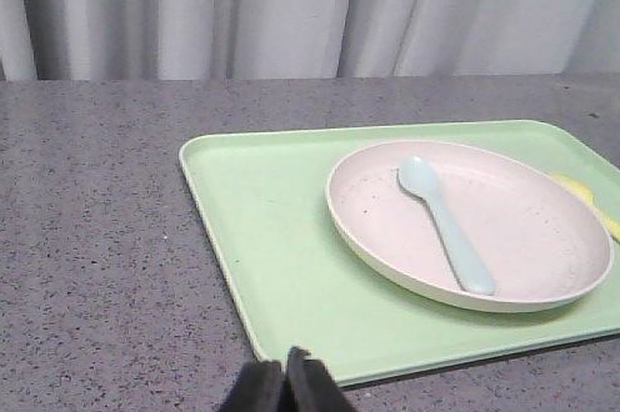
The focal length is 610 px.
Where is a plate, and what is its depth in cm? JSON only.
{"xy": [544, 244], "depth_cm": 44.7}
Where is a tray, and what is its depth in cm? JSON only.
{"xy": [304, 292], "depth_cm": 38.5}
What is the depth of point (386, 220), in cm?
45.2
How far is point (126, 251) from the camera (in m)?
0.397
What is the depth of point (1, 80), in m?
0.578
